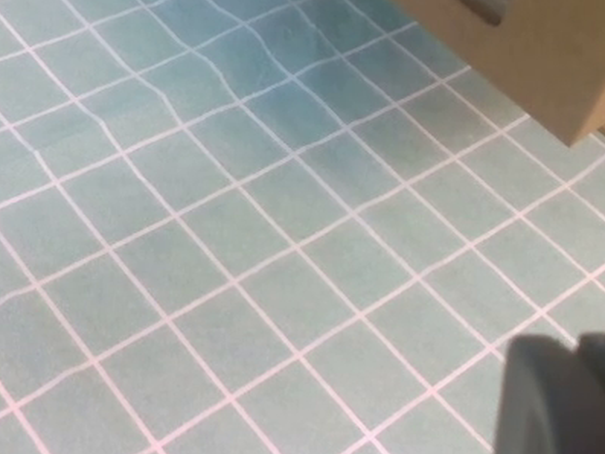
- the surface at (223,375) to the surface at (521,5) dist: 19.6 cm
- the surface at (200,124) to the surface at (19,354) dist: 17.1 cm
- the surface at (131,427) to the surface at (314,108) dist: 22.4 cm
